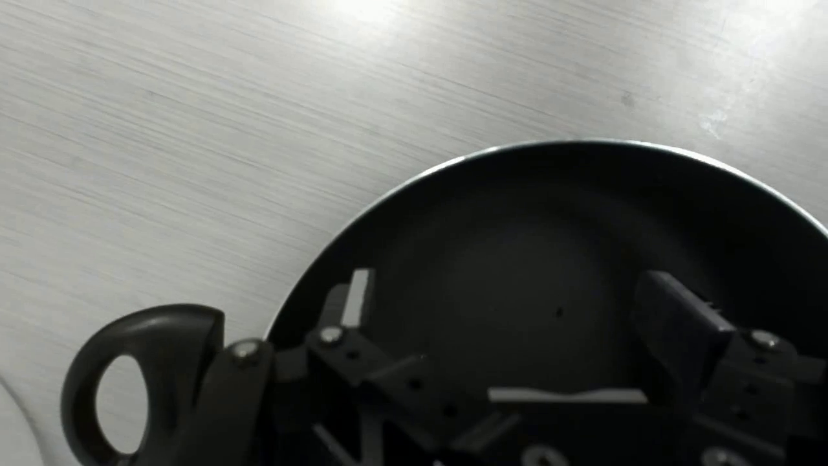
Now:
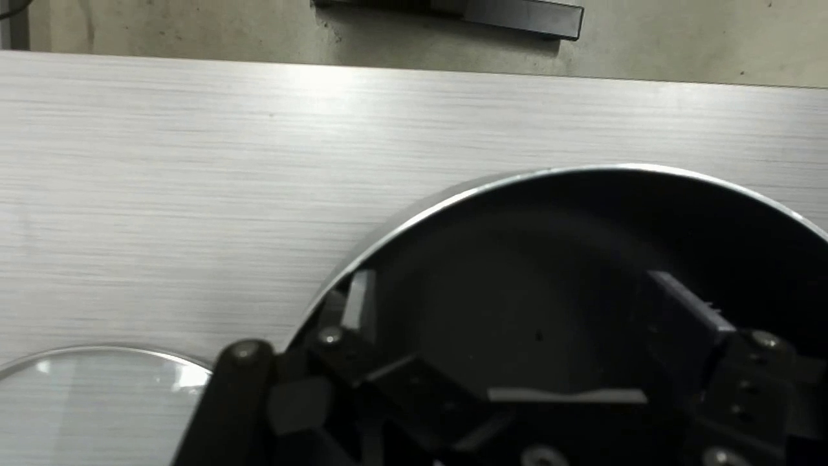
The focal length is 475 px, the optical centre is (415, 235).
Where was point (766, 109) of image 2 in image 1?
out of view
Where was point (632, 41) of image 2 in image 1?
out of view
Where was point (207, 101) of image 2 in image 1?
out of view
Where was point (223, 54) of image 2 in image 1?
out of view
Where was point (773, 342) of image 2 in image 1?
on the gripper
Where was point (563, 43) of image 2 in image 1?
out of view
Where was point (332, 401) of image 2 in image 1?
on the gripper
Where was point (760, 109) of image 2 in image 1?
out of view
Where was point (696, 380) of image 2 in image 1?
on the gripper
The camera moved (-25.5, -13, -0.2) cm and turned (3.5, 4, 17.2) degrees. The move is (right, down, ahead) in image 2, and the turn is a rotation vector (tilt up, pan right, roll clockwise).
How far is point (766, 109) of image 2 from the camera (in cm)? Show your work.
Match in image 1: out of view, so can't triangulate
Depth by eye ≈ 25.9 cm
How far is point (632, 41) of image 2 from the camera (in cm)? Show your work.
Match in image 1: out of view, so can't triangulate
Depth by eye ≈ 116.8 cm
